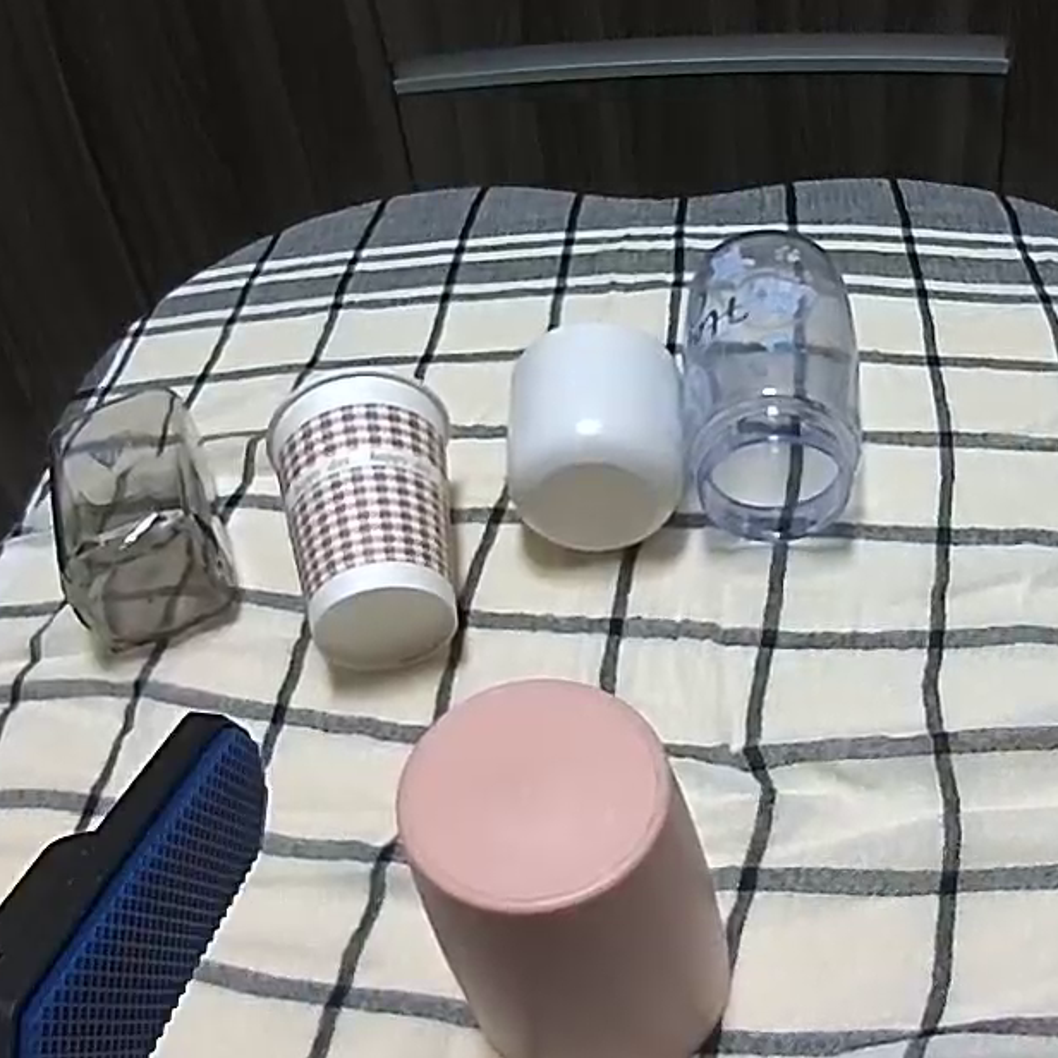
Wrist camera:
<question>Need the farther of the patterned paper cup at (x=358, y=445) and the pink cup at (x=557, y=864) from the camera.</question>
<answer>the patterned paper cup</answer>
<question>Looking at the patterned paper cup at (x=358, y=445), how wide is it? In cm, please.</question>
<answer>5.8 centimetres</answer>
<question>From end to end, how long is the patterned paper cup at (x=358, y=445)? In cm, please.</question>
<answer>10.6 centimetres</answer>
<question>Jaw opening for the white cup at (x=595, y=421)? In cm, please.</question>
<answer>6.2 centimetres</answer>
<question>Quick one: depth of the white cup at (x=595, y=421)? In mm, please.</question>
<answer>368 millimetres</answer>
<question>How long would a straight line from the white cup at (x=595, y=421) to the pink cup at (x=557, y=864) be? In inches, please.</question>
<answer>7.8 inches</answer>
